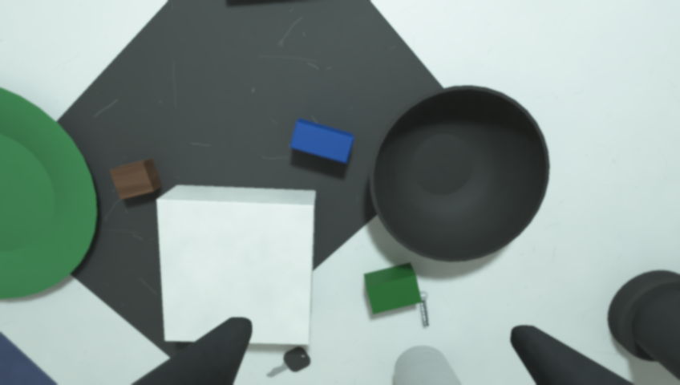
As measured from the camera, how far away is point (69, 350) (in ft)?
1.42

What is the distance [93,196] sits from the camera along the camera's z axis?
380 mm

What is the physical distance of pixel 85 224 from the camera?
1.271 ft

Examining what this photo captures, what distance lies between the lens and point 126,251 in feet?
1.34

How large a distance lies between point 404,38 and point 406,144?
3.50 inches

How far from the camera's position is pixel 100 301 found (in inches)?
16.60

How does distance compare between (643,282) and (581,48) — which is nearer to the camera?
(581,48)

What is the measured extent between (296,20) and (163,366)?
32.9cm

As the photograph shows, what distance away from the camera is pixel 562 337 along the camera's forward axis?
1.456 ft

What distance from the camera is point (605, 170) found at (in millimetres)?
401

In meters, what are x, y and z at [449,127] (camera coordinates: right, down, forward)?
(0.095, -0.057, 0.382)

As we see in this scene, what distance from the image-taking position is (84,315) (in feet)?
1.39

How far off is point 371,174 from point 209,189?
0.15 metres

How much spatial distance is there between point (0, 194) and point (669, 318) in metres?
0.59

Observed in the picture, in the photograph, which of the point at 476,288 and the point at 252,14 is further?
the point at 476,288

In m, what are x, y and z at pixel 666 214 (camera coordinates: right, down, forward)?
(0.307, 0.021, 0.414)
